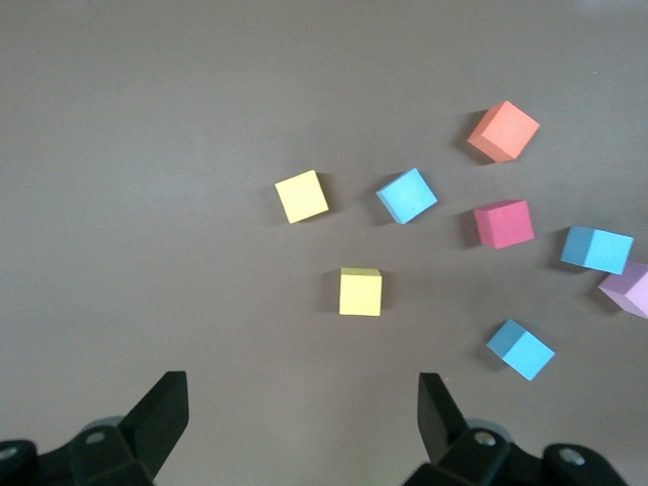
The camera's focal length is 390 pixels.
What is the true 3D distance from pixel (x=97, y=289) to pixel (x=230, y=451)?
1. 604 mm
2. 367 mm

2

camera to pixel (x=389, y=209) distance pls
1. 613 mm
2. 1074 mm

1

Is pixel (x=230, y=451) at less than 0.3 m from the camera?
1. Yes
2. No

2

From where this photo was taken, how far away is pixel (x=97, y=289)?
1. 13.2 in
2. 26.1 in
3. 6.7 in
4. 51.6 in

2

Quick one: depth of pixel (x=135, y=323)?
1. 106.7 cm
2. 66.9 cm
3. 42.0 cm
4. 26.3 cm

2

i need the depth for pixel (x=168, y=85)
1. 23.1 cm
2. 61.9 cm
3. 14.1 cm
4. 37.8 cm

2

